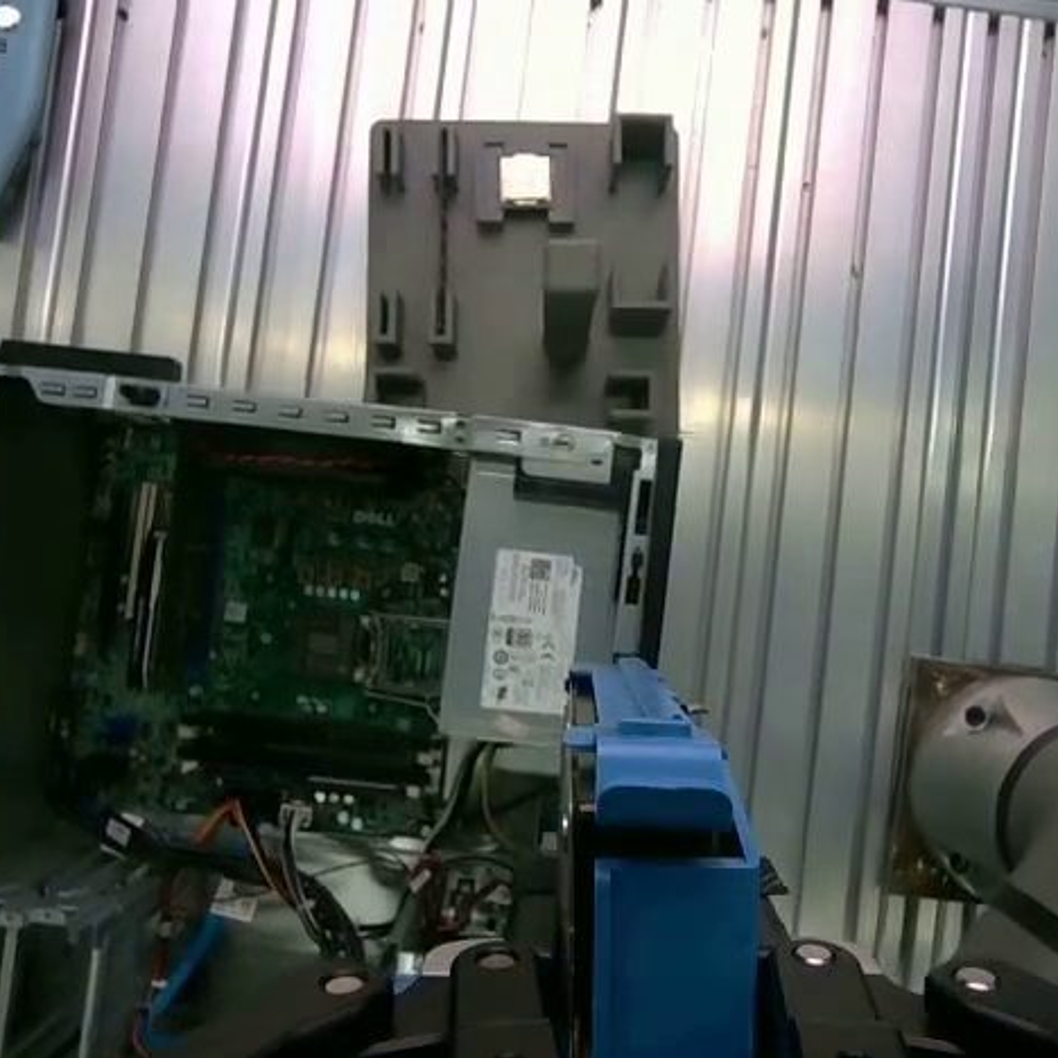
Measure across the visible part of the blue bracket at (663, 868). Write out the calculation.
True size ~ 2.2 cm
Edges: (595, 874), (757, 861)
Size in pixels = sqrt((757 - 595)**2 + (874 - 861)**2) = 163 px
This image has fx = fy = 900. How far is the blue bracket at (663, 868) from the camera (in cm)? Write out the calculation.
Distance from the camera = focal length * true size / size in pixels = 900 * 2.2 / 163 = 12.1 cm
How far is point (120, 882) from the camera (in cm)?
49.0
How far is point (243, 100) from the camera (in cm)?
60.4
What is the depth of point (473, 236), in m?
0.597
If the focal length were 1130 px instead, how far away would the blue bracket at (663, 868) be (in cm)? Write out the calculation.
Distance from the camera = focal length * true size / size in pixels = 1130 * 2.2 / 163 = 15.3 cm
